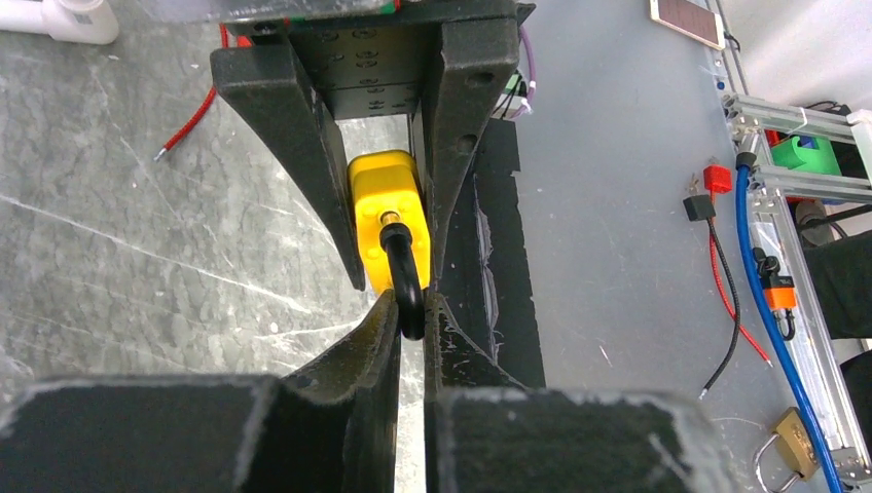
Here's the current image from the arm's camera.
Prompt: Camera-to-shackle at [404, 271] range? Round it.
Response: 0.14 m

